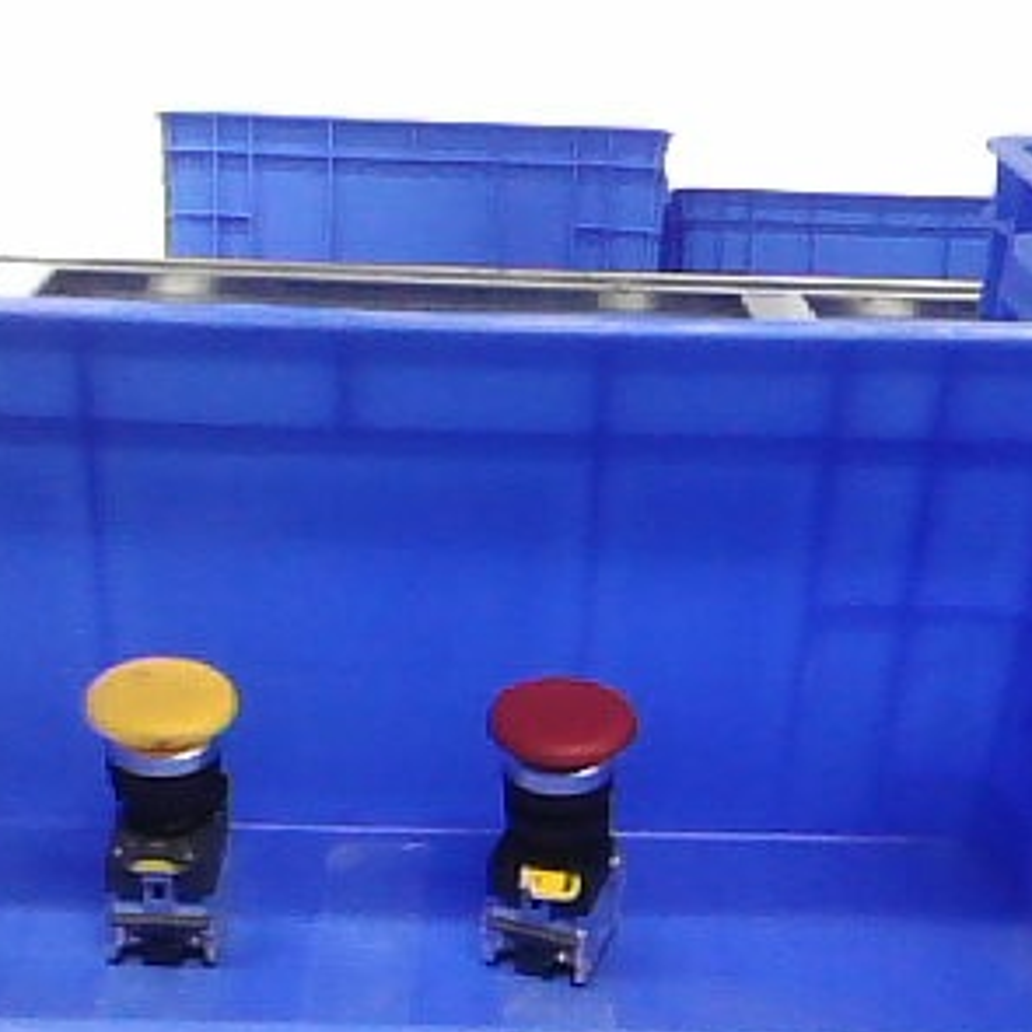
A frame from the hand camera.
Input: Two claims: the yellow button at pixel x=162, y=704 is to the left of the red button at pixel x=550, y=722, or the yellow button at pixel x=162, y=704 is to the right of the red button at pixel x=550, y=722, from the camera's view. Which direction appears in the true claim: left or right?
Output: Left.
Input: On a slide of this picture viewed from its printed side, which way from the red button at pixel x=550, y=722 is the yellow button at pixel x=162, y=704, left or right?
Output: Left.
